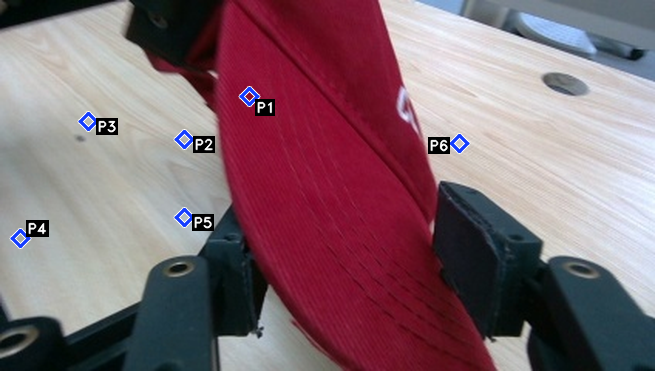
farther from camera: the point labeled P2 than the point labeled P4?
yes

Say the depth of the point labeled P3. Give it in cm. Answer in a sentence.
Relative to the camera, the point labeled P3 sits at a depth of 30.3 centimeters.

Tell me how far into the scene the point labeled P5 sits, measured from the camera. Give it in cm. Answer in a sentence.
Measured from the camera, the point labeled P5 is 23.8 centimeters away.

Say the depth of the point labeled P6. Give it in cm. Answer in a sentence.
Measured from the camera, the point labeled P6 is 30.4 centimeters away.

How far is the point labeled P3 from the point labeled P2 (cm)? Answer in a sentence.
The point labeled P3 and the point labeled P2 are 9.5 centimeters apart.

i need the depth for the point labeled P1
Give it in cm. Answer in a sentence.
The distance between the lens and the point labeled P1 is 8.5 centimeters.

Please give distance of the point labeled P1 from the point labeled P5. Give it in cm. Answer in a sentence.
In the real scene, the point labeled P1 and the point labeled P5 are separated by 17.9 centimeters, point to point.

